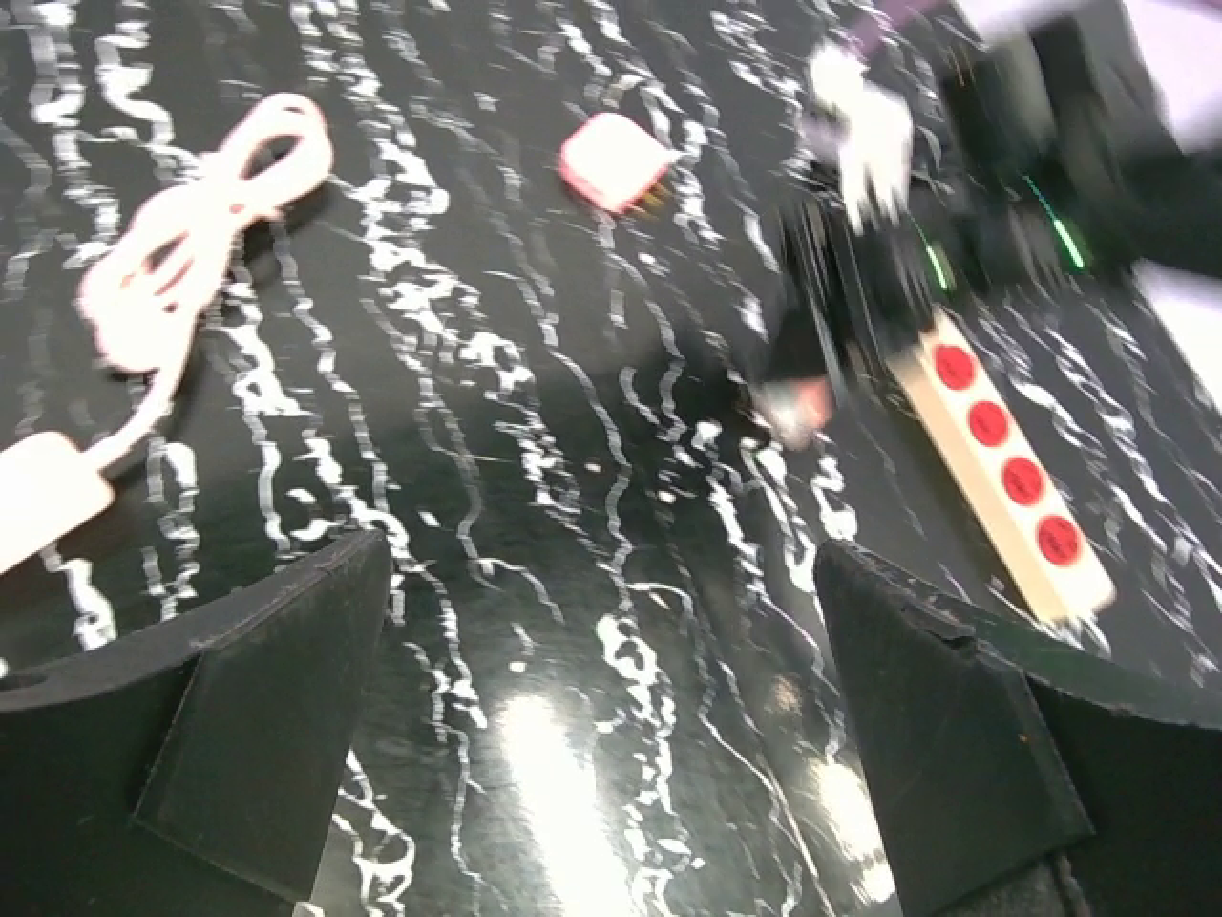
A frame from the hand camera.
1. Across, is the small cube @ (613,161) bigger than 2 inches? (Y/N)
Y
